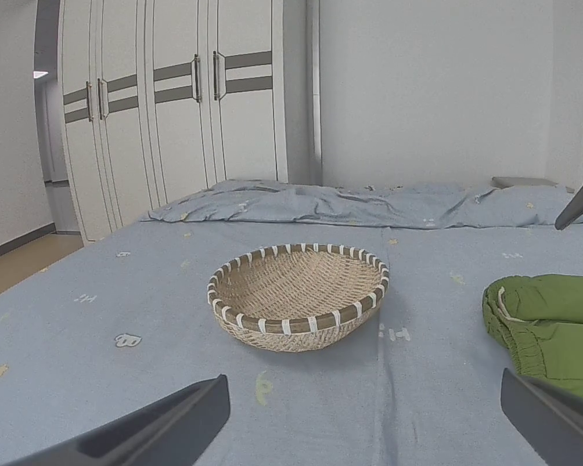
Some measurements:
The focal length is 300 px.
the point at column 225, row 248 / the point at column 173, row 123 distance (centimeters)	107
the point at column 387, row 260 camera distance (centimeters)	64
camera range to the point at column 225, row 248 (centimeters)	80
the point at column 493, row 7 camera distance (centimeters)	131
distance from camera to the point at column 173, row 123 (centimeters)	154
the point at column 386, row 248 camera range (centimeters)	70
